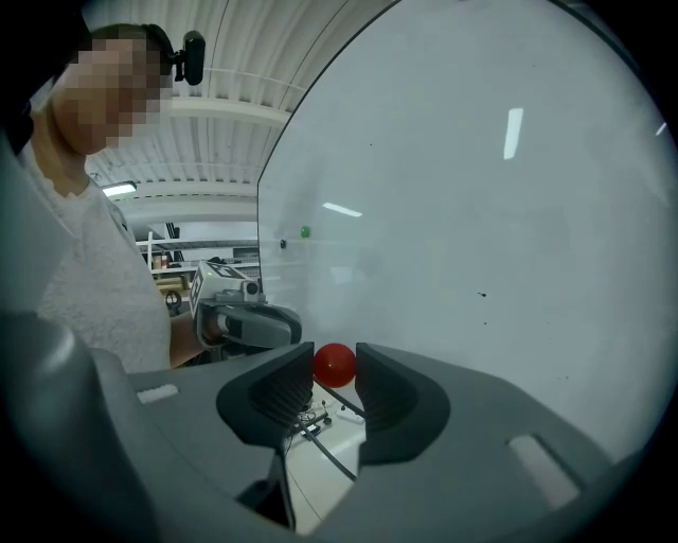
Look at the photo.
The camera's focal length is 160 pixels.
The distance between the lens and the red magnet near (335, 365) is 9.9 cm.
In this image, the depth of pixel (395, 188) is roughly 19.3 cm.
The camera's distance to pixel (360, 257) comes out to 25.2 cm.
The z-distance from the camera to pixel (415, 254) is 18.2 cm.
Of pixel (387, 163) and pixel (281, 257), the more remote from the camera is pixel (281, 257).
Pixel (248, 230) lies at roughly 313.5 cm from the camera.
Pixel (194, 223) lies at roughly 240.6 cm from the camera.
